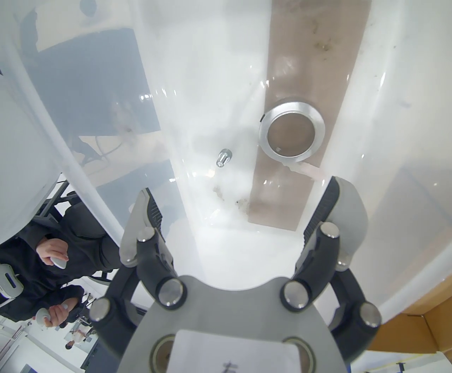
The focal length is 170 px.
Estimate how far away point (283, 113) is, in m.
0.125
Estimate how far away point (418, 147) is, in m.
0.130
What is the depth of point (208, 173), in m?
0.190
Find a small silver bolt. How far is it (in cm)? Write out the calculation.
Location: (224, 157)
Edges: (217, 166), (229, 149)
Apparent span = sqrt((229 - 217)^2 + (166 - 149)^2) = 21 px
Real span: about 2.0 cm
Distance from the camera = focal length * real span / apparent span = 170 * 2.0 / 21 = 16.2 cm
